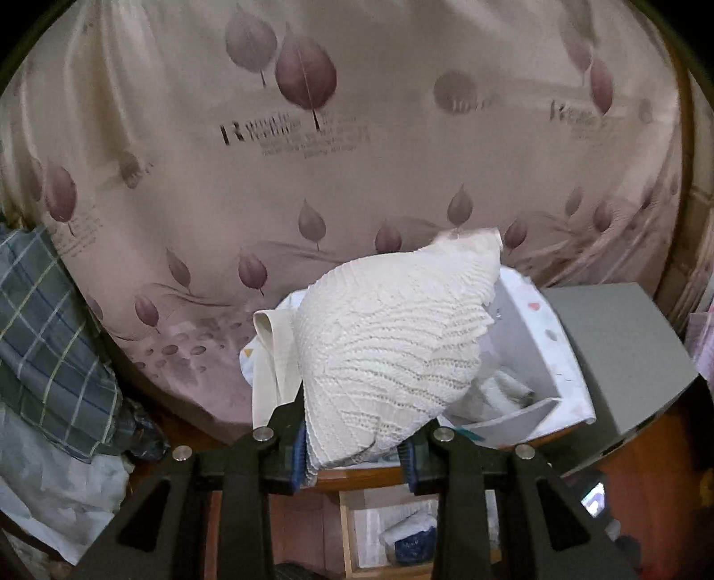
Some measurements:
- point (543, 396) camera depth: 0.259 metres
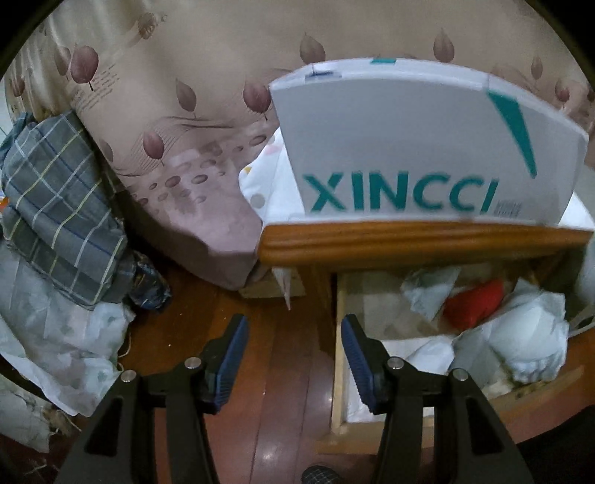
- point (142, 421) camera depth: 0.050 metres
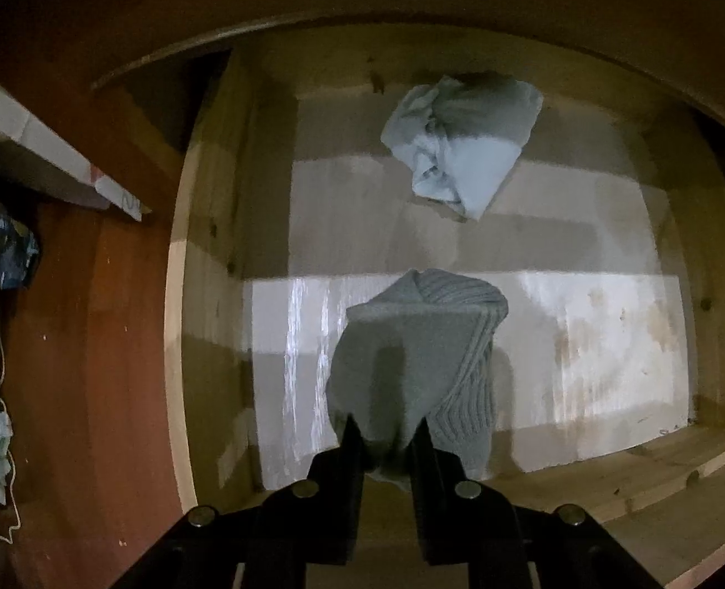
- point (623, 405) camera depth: 0.172 metres
